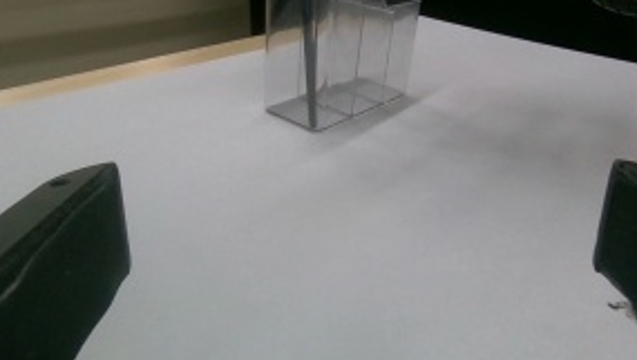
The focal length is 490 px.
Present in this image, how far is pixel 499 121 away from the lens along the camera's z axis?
1.318 feet

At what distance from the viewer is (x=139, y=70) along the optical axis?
0.50 meters

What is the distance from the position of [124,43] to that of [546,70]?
1.47 metres

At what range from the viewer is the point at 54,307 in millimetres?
66

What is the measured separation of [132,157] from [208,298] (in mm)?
137

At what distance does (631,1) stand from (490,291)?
0.677 feet

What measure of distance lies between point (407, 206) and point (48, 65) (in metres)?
1.50

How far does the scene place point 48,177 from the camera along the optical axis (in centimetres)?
28.5

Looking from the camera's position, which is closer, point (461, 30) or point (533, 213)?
point (533, 213)

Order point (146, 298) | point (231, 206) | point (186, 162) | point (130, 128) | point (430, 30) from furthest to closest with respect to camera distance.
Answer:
point (430, 30)
point (130, 128)
point (186, 162)
point (231, 206)
point (146, 298)

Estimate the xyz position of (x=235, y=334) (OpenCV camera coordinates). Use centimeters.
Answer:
(-3.3, 6.1, 19.8)

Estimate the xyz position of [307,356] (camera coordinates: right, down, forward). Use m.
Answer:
(-0.004, 0.068, 0.192)

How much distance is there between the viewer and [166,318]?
202 millimetres

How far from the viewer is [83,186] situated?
0.251ft

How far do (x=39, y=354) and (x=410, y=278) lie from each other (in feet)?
0.62

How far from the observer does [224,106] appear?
0.39m

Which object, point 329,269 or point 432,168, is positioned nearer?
point 329,269

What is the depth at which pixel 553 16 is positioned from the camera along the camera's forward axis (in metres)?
1.13

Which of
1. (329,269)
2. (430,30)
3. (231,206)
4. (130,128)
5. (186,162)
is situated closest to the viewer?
(329,269)

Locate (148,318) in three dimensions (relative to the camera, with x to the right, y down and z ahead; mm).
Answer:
(-69, 56, 201)

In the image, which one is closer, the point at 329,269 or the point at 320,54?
the point at 329,269

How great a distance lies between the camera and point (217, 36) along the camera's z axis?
1.95 m

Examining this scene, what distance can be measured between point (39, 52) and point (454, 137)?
1441 millimetres
